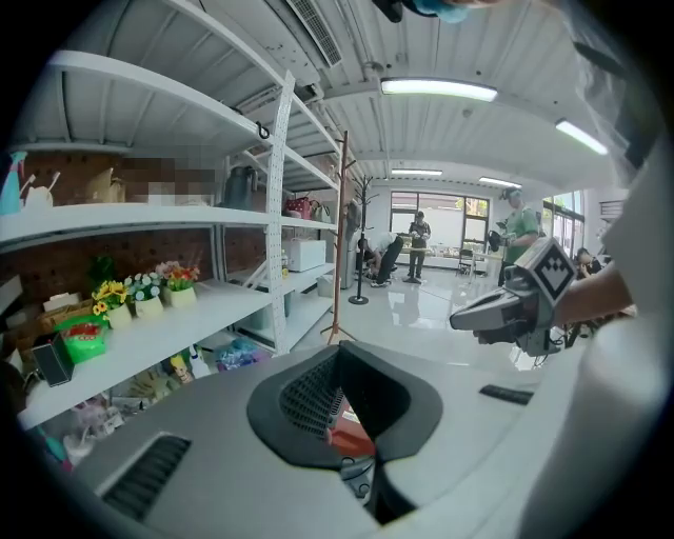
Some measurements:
Q: Estimate how far point (440, 260) lies from point (379, 340) in the physical scene. (Unit: cm) A rough figure will do. Leave out the unit.
A: 480
Q: farther from camera: point (379, 340) than point (293, 192)? Return a boolean.
A: false
Q: Distance of point (443, 237) from the lens? (Unit: cm) A rough figure will do. Leave out the unit.
A: 489
Q: So how far away from us is point (440, 260) in this picture? (Unit: cm) A rough figure will do. Leave out the unit.
A: 496
Q: How far does the camera sit from point (474, 207)? (Unit: cm) A rough figure will do. Leave out the unit.
A: 444
Q: If I'm looking through this camera, how far away is point (404, 145)? (Unit: cm) A rough figure will do. Leave out the unit.
A: 269
